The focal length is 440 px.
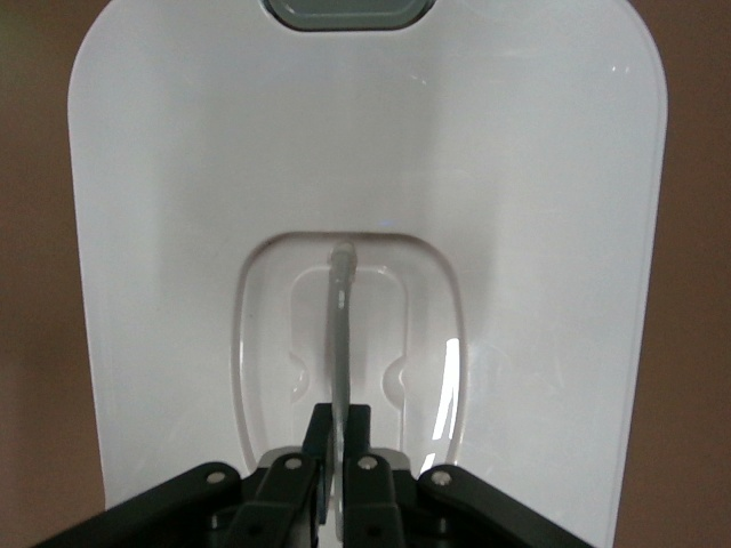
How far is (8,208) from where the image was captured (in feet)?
1.470

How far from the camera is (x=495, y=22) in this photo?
0.493ft

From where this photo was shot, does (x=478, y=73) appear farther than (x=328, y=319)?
No

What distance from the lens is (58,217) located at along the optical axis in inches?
17.51

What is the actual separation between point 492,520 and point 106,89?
0.633 ft

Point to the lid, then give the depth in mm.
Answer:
(366, 170), 165 mm

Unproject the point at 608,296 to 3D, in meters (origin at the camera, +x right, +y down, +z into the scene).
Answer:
(0.090, 0.007, 0.166)

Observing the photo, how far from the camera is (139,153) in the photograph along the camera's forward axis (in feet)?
0.565

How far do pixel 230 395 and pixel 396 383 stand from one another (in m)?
0.072

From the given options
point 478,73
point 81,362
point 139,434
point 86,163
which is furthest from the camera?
point 81,362

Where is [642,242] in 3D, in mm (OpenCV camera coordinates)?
(101, -13, 162)

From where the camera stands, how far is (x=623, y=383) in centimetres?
17.2

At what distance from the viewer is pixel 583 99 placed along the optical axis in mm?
153

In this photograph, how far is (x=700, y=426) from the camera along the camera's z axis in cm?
41.3

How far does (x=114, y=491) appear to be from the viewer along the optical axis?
0.208 metres

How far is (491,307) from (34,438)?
520mm

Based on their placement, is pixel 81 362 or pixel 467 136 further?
pixel 81 362

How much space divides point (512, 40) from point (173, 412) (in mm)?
201
